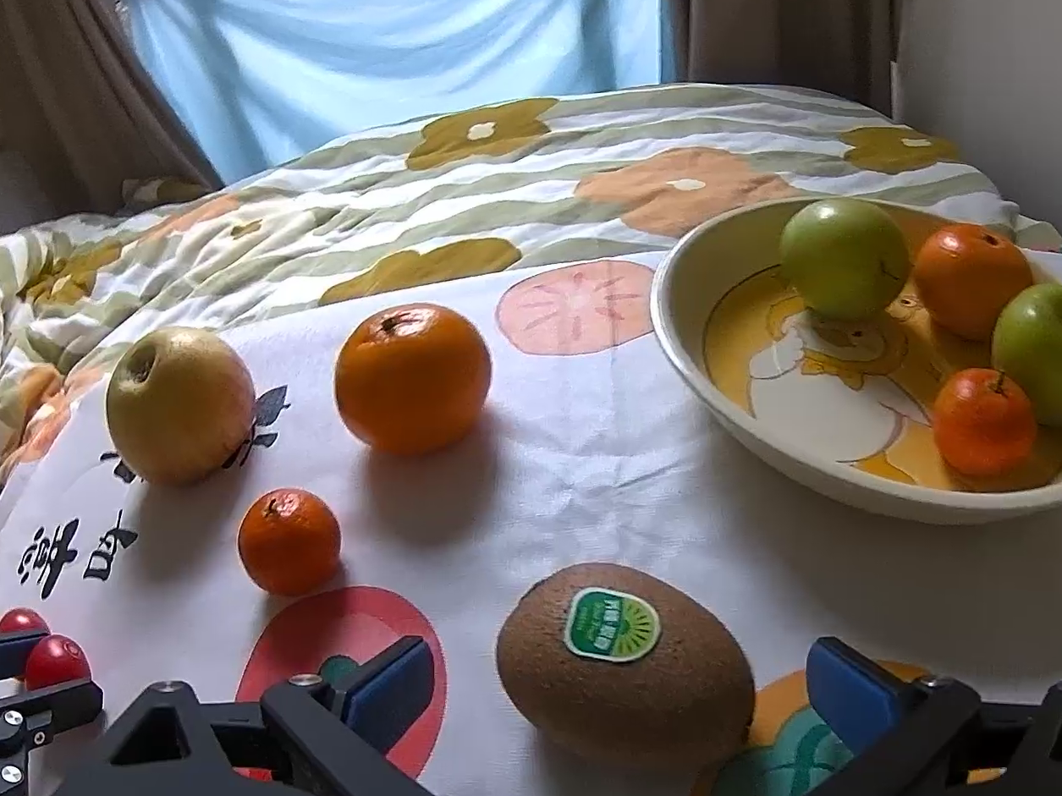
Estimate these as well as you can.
> Moving from the yellow apple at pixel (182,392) to the brown kiwi, does the horizontal pixel coordinate increase?
Yes.
> If the rule is 'grab the yellow apple unless it is farther from the camera than the brown kiwi', should the yellow apple be grabbed?
No.
> Viewed upside down, would the brown kiwi look lower in the photo than the yellow apple?
No.
> To make the brown kiwi as far from the camera as the yellow apple, which way would the brown kiwi need to move, toward the camera or away from the camera?
Away from the camera.
> After spinning the image half a turn, is the yellow apple on the left-hand side?
No.
